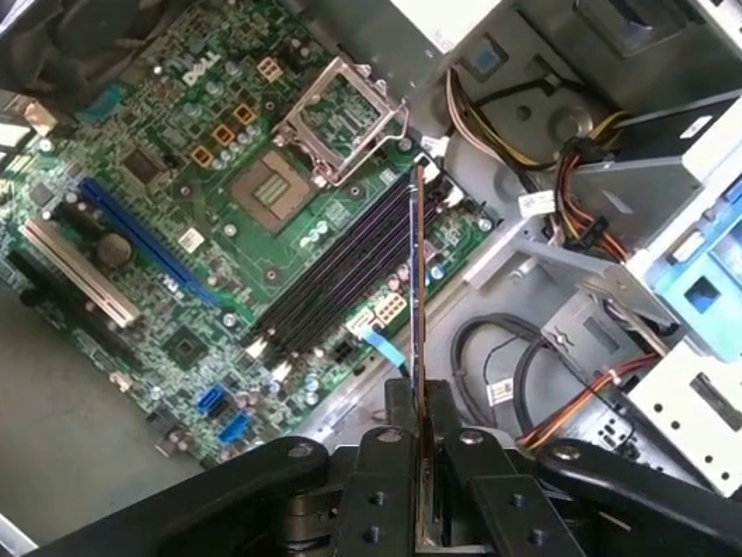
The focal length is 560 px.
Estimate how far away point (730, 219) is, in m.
0.208
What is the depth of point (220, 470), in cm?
10.0
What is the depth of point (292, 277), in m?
0.352
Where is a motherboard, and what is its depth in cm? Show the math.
Position in the image: (208, 233)
Edges: (91, 360), (372, 81)
Apparent size = sqrt((372 - 91)**2 + (360 - 81)**2) = 396 px
True size ~ 24.7 cm
Distance = focal length * true size / apparent size = 560 * 24.7 / 396 = 34.9 cm
